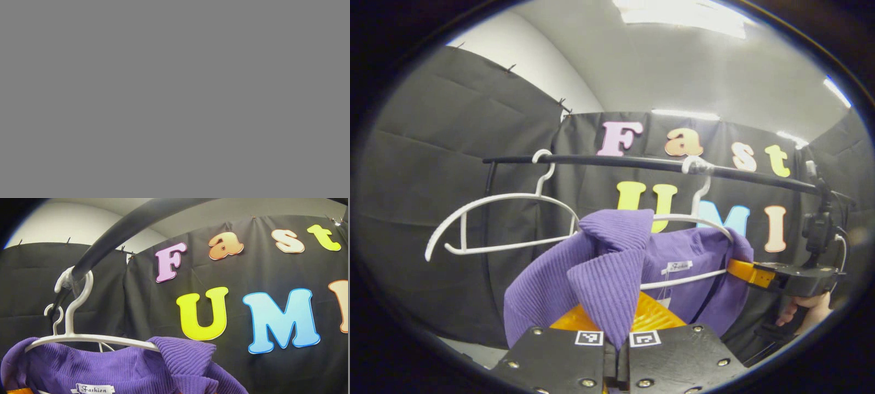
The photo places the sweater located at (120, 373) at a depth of 159 mm.
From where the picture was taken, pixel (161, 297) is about 1077 mm away.
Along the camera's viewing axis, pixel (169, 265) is 1135 mm out.
